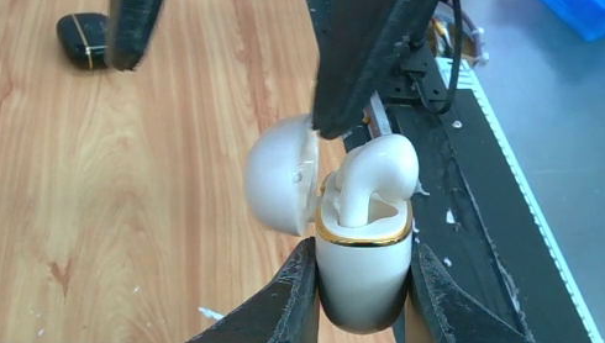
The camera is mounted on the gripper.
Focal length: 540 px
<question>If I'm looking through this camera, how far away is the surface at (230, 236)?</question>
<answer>377 mm from the camera.</answer>
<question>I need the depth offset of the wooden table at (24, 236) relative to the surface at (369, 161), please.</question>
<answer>The wooden table at (24, 236) is farther by 235 mm.</answer>
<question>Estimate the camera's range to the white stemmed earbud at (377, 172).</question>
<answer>Somewhere near 115 mm.</answer>
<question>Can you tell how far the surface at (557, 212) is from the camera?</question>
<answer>450 mm from the camera.</answer>
